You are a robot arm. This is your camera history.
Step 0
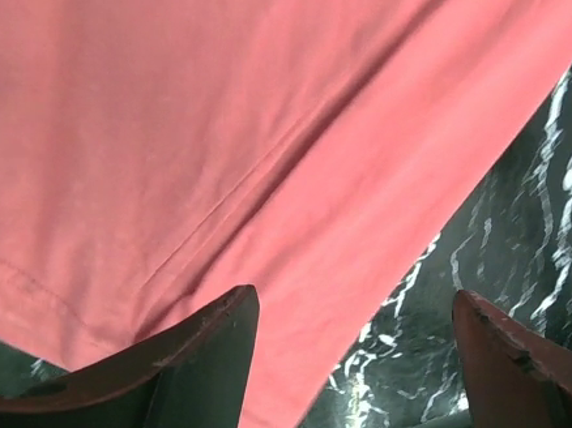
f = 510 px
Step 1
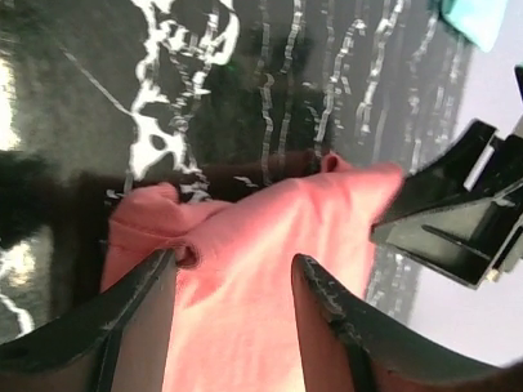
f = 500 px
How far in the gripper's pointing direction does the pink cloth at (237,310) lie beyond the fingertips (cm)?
1.2 centimetres.
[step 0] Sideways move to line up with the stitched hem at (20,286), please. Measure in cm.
Left: 14.4 centimetres.
